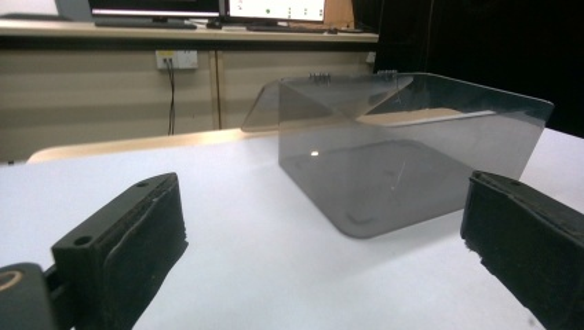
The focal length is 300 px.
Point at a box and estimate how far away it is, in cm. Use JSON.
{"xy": [405, 165], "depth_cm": 23.0}
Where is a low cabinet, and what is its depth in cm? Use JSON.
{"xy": [103, 96], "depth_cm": 124.9}
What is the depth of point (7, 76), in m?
1.086
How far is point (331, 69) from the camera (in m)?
1.709
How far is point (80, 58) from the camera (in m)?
1.155
